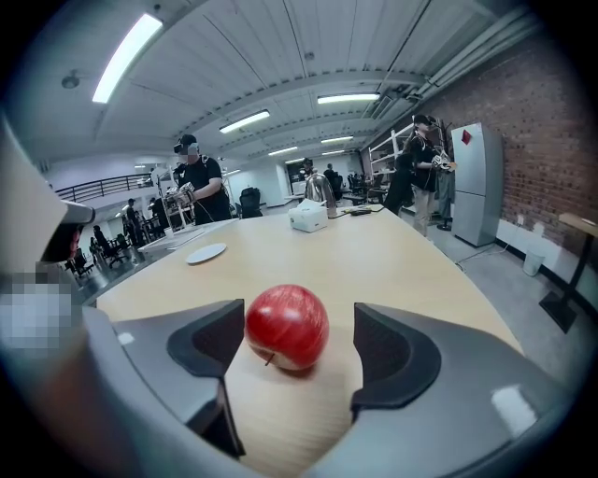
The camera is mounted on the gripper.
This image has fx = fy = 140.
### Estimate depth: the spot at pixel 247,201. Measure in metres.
It's 2.915m away.

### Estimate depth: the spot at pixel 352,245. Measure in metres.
It's 0.355m away.

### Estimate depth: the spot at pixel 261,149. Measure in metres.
It's 4.804m away.

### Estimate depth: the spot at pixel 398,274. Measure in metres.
It's 0.213m away.

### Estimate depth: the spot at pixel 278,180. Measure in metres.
It's 4.945m away.

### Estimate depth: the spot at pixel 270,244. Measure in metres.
It's 0.461m away.

